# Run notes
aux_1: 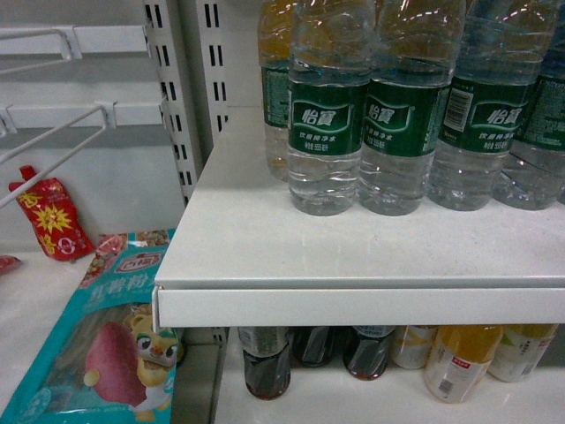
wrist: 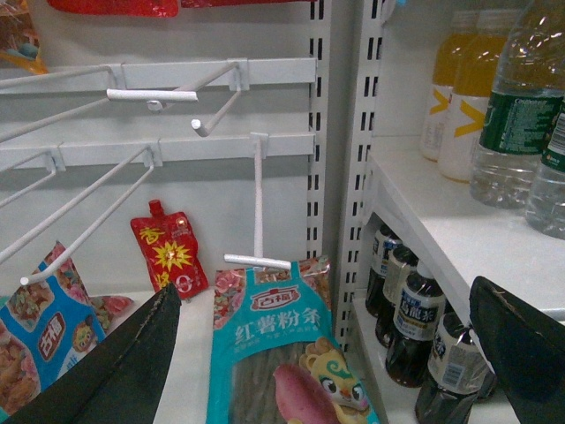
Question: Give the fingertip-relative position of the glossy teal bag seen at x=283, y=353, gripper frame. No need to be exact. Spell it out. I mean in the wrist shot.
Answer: Left by seventeen millimetres, down by two hundred ninety-nine millimetres and forward by two hundred twenty-two millimetres

